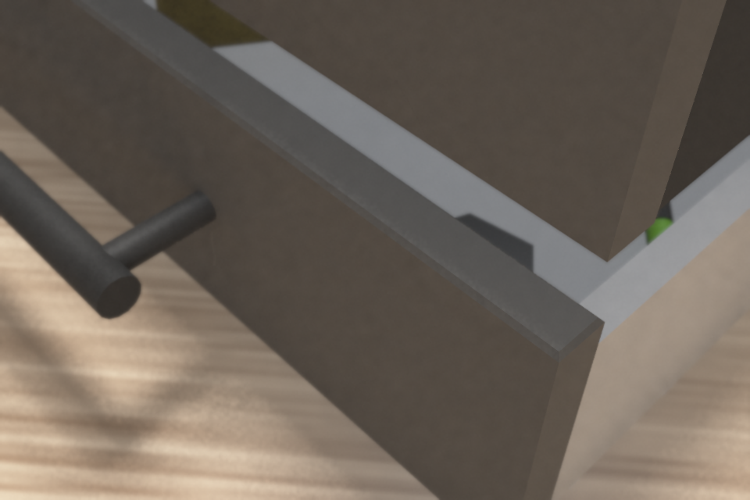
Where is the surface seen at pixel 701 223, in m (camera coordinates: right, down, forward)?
(0.064, -0.005, 0.190)

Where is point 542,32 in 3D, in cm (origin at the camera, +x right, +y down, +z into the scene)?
(2.2, -2.9, 12.8)

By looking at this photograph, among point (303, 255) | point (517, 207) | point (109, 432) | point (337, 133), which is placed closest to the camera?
point (303, 255)

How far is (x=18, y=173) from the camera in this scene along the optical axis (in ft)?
0.727

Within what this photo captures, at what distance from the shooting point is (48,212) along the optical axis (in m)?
0.212

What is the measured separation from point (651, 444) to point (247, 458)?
99 mm

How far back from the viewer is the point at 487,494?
0.193m

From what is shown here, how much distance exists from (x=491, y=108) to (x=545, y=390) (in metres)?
0.048

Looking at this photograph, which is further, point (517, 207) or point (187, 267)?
point (517, 207)

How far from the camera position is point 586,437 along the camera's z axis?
20.1 centimetres

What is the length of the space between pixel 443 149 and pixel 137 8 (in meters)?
0.094

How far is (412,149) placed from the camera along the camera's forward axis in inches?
11.36

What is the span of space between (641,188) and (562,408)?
0.048 metres

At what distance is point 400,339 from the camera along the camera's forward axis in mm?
186

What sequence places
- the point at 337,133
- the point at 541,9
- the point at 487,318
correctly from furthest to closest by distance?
1. the point at 337,133
2. the point at 487,318
3. the point at 541,9

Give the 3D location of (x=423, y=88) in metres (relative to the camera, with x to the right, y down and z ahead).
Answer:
(0.008, -0.025, 0.153)

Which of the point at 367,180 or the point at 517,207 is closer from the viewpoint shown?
the point at 367,180

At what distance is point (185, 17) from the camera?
309 millimetres

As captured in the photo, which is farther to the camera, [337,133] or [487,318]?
[337,133]

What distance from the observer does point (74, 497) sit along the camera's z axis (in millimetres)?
225

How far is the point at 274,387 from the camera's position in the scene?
24.8cm

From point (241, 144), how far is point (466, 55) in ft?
0.216

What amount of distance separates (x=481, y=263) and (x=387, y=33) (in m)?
0.041
